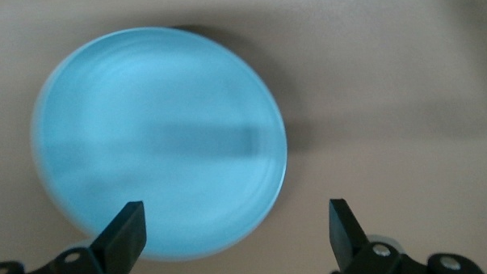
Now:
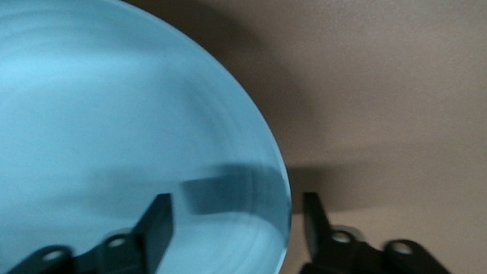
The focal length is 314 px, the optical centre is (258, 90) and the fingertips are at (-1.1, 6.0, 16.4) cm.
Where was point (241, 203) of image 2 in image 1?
[257, 146]
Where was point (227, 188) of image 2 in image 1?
[250, 136]
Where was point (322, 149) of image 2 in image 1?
[306, 112]
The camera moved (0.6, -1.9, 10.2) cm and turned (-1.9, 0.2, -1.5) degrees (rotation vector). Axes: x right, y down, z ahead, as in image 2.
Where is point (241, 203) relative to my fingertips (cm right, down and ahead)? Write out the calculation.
In image 1: (257, 146)
Lens distortion: small
Corrected for the turn = (257, 146) rotated by (1.9, -0.2, 1.5) degrees = (255, 135)
Parallax in y = 135 - 203 = -68 px
Pixels from centre = 135 - 90 = 45 px
Depth = (focal length × move down - pixels from centre × move ahead) / parallax = (314 × (-1.9) - 45 × 10.2) / (-68) = (-596.6 - 459) / (-68) = -1055.6 / (-68) = 15.5 cm
Right of the camera = (x - centre x) × depth / focal length = (241 - 258) × 15.5 / 314 = -0.8 cm
Down from the camera = (y - centre y) × depth / focal length = (203 - 90) × 15.5 / 314 = 5.6 cm
Offset = (right, down, depth) - fingertips = (-0.8, 5.6, 15.5) - (-1.1, 6.0, 16.4) = (0.3, -0.4, -0.9) cm
Between the fingers? yes
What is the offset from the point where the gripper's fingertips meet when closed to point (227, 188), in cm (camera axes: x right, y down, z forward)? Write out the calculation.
In image 1: (250, 136)
Lens distortion: small
Corrected for the turn = (250, 136) rotated by (1.9, -0.2, 1.5) degrees = (248, 125)
Parallax in y = 125 - 188 = -63 px
Pixels from centre = 125 - 90 = 35 px
Depth = (focal length × move down - pixels from centre × move ahead) / parallax = (314 × (-1.9) - 35 × 10.2) / (-63) = (-596.6 - 357) / (-63) = -953.6 / (-63) = 15.1 cm
Right of the camera = (x - centre x) × depth / focal length = (227 - 258) × 15.1 / 314 = -1.5 cm
Down from the camera = (y - centre y) × depth / focal length = (188 - 90) × 15.1 / 314 = 4.7 cm
Offset = (right, down, depth) - fingertips = (-1.5, 4.7, 15.1) - (-1.1, 6.0, 16.4) = (-0.4, -1.3, -1.3) cm
Between the fingers? maybe
